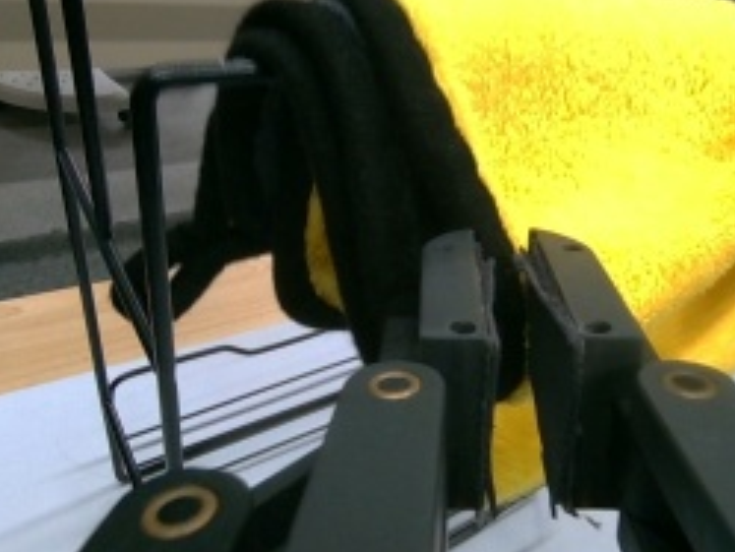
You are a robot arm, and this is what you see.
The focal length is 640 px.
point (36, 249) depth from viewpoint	54 inches.
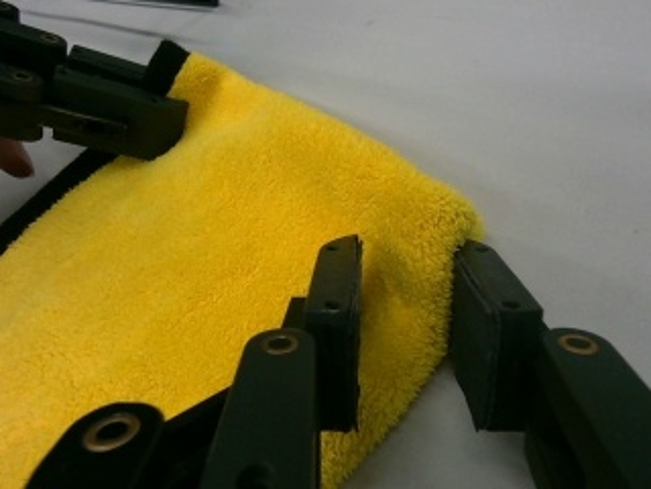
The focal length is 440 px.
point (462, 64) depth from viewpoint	6 inches.
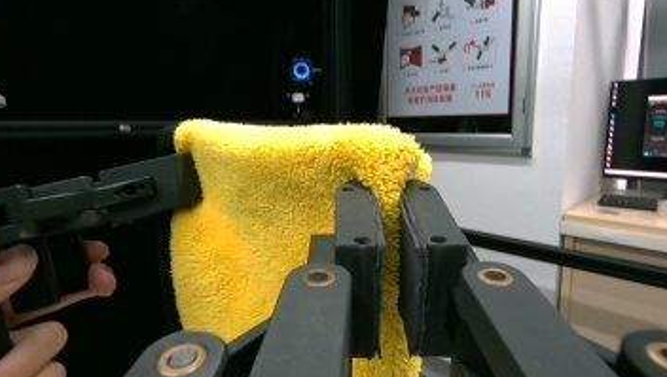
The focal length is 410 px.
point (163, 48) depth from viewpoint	45 inches.
